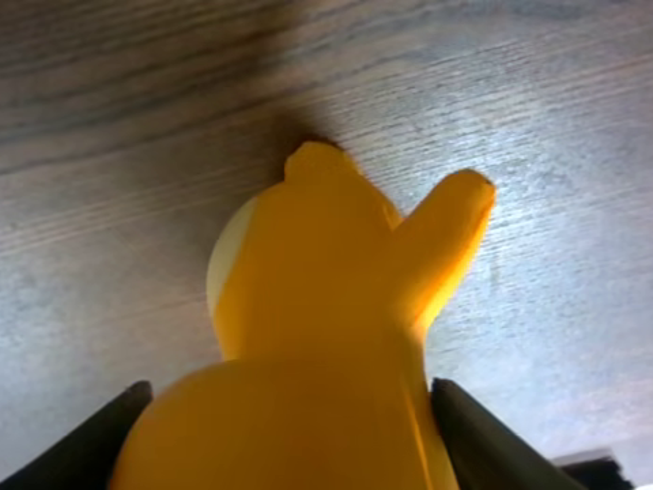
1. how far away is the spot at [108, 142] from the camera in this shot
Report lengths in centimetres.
13.5 centimetres.
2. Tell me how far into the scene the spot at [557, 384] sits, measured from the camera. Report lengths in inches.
10.4 inches.
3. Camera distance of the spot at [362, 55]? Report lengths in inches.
5.3 inches.
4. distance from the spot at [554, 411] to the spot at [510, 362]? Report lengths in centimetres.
6.9 centimetres.
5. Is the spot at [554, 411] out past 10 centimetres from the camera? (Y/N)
Y.
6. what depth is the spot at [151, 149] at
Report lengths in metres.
0.139 metres.
